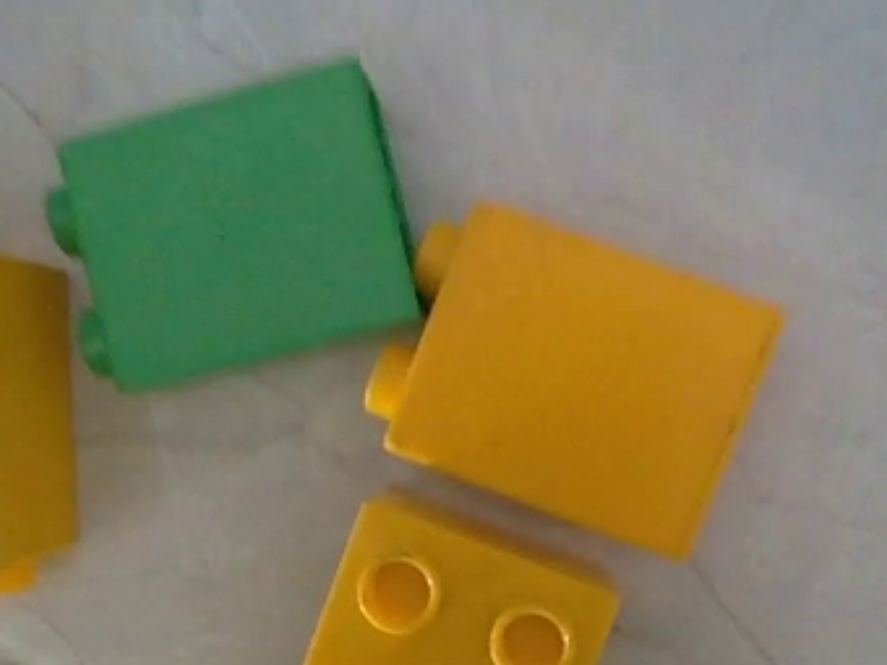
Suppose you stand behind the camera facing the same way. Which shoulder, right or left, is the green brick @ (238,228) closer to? left
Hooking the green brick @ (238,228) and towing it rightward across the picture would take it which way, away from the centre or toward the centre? toward the centre
